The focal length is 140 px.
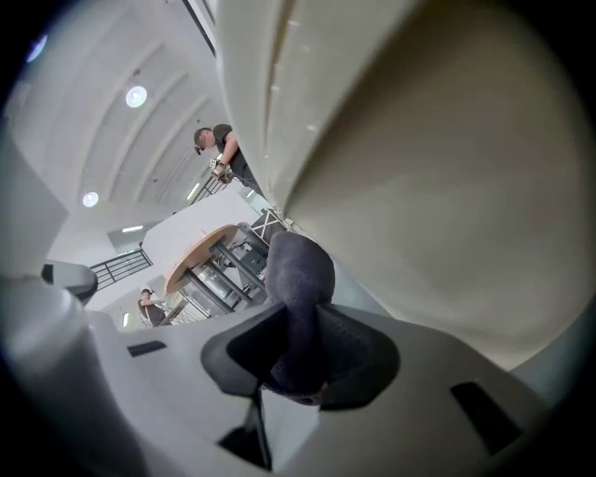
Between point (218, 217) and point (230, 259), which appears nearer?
point (230, 259)

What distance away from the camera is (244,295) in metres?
1.58

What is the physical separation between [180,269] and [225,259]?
100.9cm

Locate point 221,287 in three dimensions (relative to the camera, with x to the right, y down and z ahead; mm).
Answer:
(-1289, 886, 2079)

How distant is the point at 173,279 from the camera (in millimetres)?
915

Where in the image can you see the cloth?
(300, 289)

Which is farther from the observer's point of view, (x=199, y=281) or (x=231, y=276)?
(x=231, y=276)

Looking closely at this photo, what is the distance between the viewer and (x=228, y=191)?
3.39 m

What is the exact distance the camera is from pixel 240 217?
3.44 m

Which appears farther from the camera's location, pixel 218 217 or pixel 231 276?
pixel 218 217

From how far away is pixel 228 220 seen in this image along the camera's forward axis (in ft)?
11.24

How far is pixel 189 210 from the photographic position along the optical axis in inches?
132.75

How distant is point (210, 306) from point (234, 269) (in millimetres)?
951

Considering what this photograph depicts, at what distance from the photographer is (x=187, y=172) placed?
5.66 m

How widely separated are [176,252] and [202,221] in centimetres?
137.9

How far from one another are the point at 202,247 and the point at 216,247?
0.29 meters

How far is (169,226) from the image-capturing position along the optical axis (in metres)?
3.36

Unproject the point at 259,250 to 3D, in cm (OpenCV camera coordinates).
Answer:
(-78.6, 31.9, 272.6)
